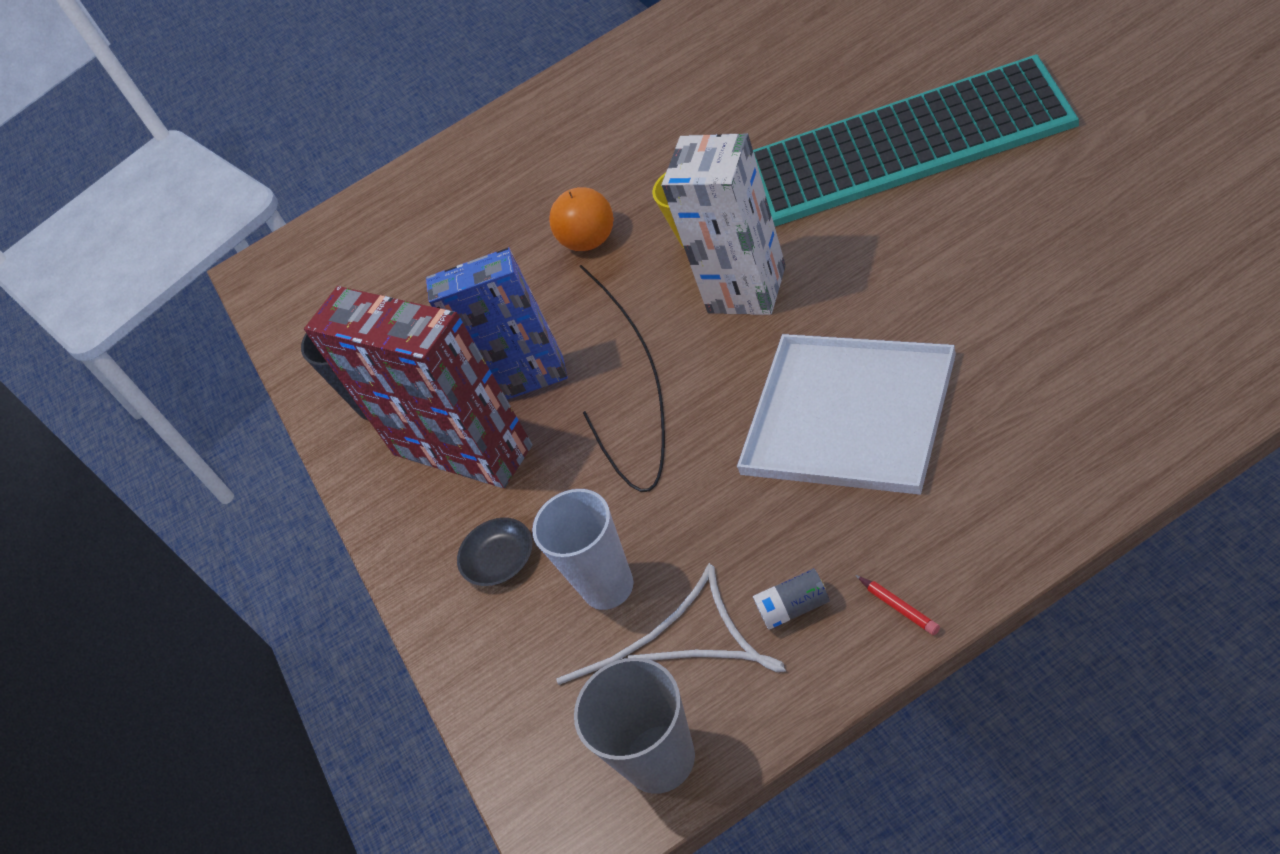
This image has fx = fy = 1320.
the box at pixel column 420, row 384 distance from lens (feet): 4
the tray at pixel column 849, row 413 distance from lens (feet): 4
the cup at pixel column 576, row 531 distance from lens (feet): 4
